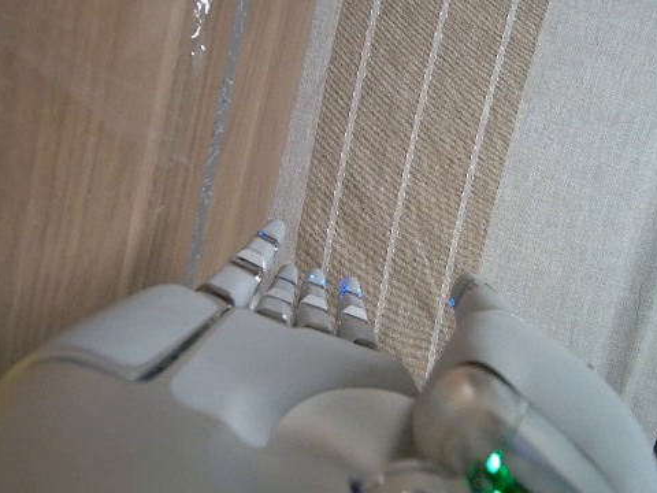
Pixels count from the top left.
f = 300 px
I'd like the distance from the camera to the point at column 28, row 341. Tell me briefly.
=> 12.9 cm.
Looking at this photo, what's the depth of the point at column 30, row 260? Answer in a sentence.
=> It's roughly 12.1 cm from the lens.
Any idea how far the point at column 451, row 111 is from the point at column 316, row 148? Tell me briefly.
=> Roughly 22.2 cm.
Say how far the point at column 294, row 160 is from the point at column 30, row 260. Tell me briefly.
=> About 40.2 cm, straight-line.
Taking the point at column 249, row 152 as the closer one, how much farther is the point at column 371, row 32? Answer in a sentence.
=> My estimate is 13.7 cm.
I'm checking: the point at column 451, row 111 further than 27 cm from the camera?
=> Yep.
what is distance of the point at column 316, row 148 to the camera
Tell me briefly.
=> Roughly 49.3 cm from the viewpoint.
